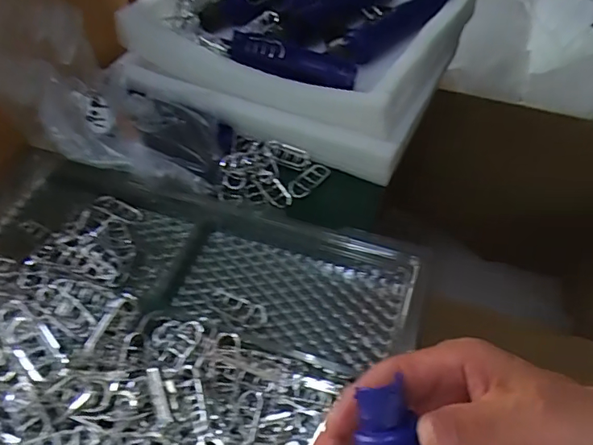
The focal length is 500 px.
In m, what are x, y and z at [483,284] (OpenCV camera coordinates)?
(0.514, 0.170, 1.379)

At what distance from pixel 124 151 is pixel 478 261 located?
1.083 metres

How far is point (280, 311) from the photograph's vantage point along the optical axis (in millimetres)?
436

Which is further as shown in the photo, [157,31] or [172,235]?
[157,31]

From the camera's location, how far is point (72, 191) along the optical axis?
0.542m

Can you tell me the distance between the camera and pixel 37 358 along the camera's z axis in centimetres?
37.4

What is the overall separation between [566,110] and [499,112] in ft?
0.668

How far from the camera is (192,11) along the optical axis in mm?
654

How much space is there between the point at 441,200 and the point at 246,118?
802 millimetres

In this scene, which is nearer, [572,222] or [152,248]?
[152,248]

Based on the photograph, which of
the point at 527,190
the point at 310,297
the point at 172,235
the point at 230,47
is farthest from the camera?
the point at 527,190

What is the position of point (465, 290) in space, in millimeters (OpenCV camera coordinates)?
(468, 189, 1389)

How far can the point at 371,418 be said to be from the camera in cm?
23.0

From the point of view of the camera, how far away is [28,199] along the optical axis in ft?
1.743

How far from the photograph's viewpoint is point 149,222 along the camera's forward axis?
498 mm

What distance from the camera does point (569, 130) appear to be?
40.34 inches

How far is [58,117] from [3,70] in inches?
2.31

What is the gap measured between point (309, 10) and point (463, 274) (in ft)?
3.123

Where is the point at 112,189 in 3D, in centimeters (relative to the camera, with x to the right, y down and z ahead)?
(-18.6, -3.3, 50.5)

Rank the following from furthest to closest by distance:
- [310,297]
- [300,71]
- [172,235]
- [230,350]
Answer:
[300,71] → [172,235] → [310,297] → [230,350]

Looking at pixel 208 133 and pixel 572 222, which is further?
pixel 572 222

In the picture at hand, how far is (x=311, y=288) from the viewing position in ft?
1.481

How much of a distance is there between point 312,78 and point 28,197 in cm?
32.7
